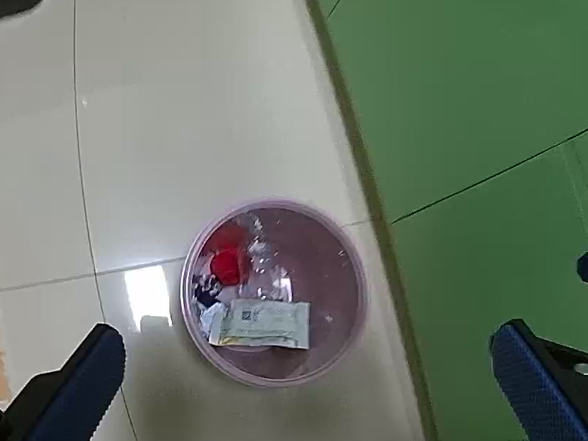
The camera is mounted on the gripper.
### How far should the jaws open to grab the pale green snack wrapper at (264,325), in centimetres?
6.8 centimetres

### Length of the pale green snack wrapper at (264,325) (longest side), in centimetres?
14.0 centimetres

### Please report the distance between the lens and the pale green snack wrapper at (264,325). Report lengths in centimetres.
61.1 centimetres

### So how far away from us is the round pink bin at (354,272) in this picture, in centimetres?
51.9 centimetres

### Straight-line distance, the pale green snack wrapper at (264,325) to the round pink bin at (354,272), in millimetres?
173 millimetres

